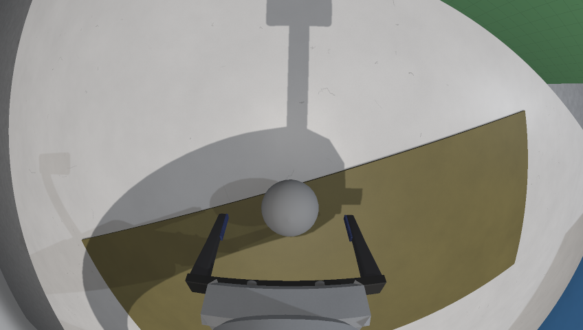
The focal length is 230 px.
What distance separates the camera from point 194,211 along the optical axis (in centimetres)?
18.4

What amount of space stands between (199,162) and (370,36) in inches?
6.69

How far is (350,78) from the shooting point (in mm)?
161

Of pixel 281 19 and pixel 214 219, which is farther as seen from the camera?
pixel 214 219

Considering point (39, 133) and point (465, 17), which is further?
point (39, 133)

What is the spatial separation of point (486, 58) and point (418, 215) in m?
0.172

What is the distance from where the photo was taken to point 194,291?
0.110m

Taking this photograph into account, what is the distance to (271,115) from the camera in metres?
0.167

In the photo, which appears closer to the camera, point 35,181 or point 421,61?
point 421,61

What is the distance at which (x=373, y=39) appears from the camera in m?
0.153

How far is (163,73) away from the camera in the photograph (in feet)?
0.524

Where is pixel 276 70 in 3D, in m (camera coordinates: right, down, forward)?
(-0.011, -0.070, 0.160)

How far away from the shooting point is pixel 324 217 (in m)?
0.181

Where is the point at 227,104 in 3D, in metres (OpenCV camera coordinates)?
(-0.049, -0.046, 0.165)

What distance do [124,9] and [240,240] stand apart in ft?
0.819

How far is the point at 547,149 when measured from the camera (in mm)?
167

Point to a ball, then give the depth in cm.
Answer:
(289, 207), 13.8 cm

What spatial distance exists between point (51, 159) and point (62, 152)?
0.032m
